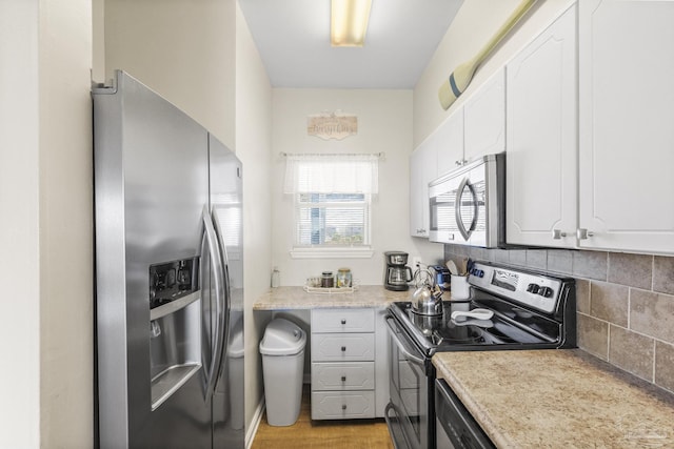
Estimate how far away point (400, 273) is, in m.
2.908
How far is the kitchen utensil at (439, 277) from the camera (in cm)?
265.6
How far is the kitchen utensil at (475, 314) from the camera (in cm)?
170.5
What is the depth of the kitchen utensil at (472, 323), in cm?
166.3
